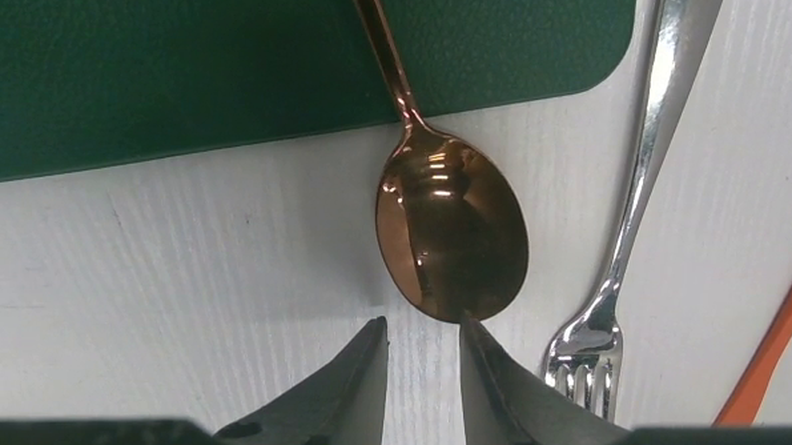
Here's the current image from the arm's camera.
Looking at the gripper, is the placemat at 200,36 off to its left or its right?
Left
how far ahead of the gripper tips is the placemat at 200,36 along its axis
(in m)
0.031 meters
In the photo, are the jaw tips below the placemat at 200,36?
Yes
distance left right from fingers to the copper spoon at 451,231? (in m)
Right by 0.008 meters
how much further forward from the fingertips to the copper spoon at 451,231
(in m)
0.013 meters
